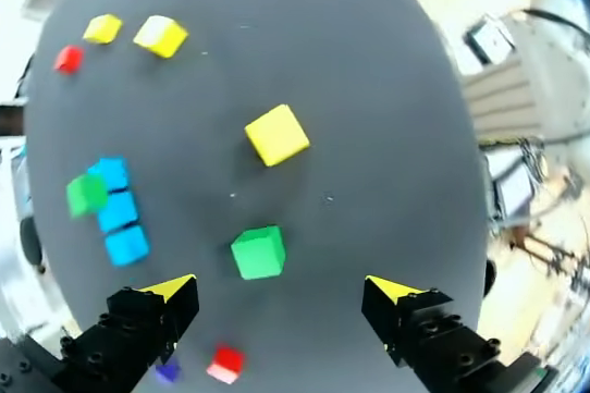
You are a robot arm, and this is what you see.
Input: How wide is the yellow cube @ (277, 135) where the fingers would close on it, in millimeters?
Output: about 32 mm
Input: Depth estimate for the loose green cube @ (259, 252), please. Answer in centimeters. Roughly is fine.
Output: about 15 cm
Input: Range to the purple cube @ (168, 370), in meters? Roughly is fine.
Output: about 0.22 m
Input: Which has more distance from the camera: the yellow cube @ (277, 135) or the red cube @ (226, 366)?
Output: the red cube
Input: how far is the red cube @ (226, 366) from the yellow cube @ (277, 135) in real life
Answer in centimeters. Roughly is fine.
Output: about 23 cm
